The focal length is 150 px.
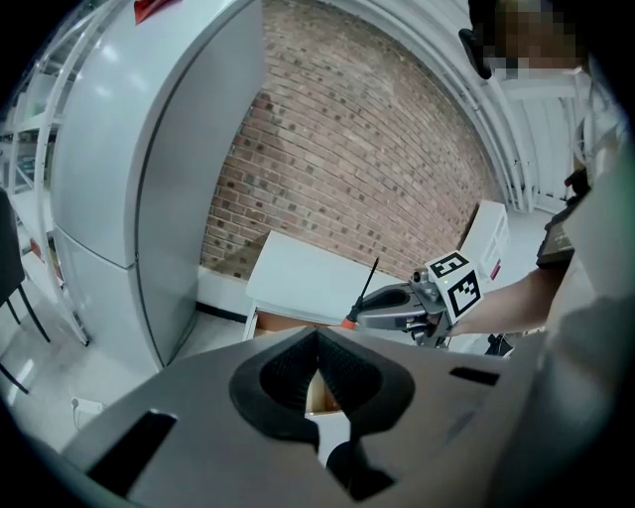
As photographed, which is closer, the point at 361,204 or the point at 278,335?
the point at 278,335

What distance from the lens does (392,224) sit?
102.7cm

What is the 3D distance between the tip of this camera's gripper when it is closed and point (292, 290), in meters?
0.317

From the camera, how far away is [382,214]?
98.0 cm

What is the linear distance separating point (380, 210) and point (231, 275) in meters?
1.106

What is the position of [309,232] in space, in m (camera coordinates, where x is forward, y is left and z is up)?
(0.921, 0.048, 0.139)

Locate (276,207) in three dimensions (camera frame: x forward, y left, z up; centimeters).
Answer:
(82.3, 23.2, 27.2)

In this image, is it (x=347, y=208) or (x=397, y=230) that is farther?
(x=397, y=230)

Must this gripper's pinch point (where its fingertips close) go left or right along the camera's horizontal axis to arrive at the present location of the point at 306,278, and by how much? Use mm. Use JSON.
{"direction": "left", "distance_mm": 46}

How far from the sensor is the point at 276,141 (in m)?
0.680

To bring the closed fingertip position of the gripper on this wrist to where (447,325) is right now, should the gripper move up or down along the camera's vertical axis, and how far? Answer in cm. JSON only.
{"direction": "down", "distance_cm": 5.1}

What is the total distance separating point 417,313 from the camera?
178 millimetres

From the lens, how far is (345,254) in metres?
1.040

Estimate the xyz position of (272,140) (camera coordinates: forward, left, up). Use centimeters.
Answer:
(67.3, 23.9, 61.9)

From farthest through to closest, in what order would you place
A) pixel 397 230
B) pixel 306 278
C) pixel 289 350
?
pixel 397 230 → pixel 306 278 → pixel 289 350

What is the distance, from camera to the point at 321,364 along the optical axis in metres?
0.090

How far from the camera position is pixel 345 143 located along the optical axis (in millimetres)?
752

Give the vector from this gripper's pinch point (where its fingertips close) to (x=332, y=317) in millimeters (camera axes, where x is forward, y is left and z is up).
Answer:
(288, -37, -121)

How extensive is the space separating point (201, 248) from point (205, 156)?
1.935 ft

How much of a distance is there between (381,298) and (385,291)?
0.048 feet

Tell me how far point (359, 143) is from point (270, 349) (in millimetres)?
1046

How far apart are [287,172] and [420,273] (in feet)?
2.637

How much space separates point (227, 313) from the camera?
959 mm

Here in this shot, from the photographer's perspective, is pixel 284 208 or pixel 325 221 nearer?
pixel 284 208

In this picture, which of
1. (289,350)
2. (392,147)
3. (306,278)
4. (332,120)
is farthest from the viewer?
(392,147)

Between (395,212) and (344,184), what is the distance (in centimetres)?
44.6

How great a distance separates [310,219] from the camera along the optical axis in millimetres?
891
